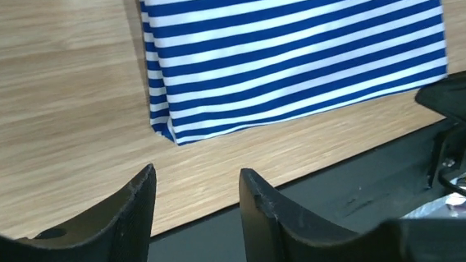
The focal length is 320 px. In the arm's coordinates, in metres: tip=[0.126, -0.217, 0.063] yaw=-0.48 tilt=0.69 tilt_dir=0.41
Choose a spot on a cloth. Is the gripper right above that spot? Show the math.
Cloth: at (268, 29)
Going straight down, the gripper lands at: (159, 137)
Error right in the image: about 0.057 m
Error up in the image: about 0.061 m
Image right, in the arm's axes = (cos(yaw), sin(yaw)) = (cos(-0.48), sin(-0.48)) = (0.887, -0.462)
Image up, in the arm's axes = (-sin(yaw), cos(yaw)) = (0.462, 0.887)
Move = error right * image right + error up * image up = 0.057 * (0.887, -0.462) + 0.061 * (0.462, 0.887) = (0.079, 0.028) m
Target = tip + move = (0.126, -0.217) + (0.079, 0.028) = (0.205, -0.189) m
Length of the move = sqrt(0.079^2 + 0.028^2) = 0.084 m
Lined up (within 0.02 m)? 0.084 >= 0.02, so no
